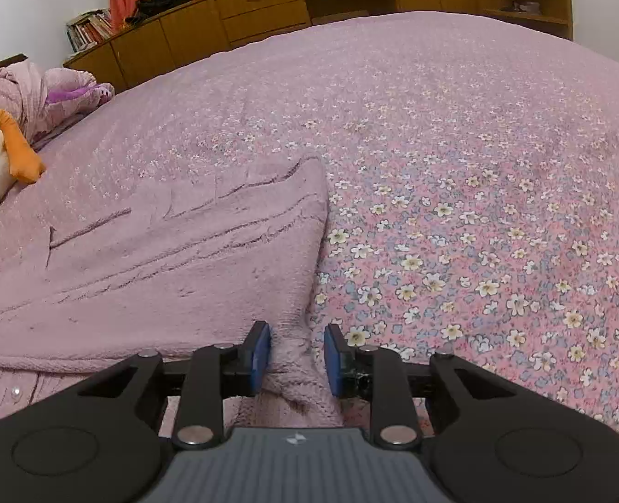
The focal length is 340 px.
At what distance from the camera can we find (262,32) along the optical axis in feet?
6.184

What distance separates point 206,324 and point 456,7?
242.3cm

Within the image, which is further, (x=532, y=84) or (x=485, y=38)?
(x=485, y=38)

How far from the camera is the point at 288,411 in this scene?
12.1 cm

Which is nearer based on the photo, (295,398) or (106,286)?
(295,398)

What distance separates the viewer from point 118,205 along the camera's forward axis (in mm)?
330

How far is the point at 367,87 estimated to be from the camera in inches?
16.56

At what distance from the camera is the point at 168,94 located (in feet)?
2.460

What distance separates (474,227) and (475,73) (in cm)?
33.6

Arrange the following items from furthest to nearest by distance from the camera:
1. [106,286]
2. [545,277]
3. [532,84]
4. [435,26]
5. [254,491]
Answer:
[435,26], [532,84], [106,286], [545,277], [254,491]

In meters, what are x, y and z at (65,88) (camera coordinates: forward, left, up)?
(1.018, 0.986, 0.669)

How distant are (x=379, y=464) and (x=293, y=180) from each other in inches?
8.88

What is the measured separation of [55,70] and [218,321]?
1.551 m

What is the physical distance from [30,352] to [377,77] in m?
0.514

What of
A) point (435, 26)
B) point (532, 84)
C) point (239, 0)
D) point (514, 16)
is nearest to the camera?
point (532, 84)

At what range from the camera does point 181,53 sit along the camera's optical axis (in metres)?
1.882

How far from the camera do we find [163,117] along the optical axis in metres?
0.573

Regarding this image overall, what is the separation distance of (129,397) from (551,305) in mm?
181

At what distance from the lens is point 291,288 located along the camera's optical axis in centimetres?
16.4

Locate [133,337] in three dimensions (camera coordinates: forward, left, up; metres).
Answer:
(0.160, 0.092, -0.045)

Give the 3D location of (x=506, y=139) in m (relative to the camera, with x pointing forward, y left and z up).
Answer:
(0.252, -0.171, 0.097)

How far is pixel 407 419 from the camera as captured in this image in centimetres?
6.1

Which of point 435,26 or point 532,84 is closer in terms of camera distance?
point 532,84
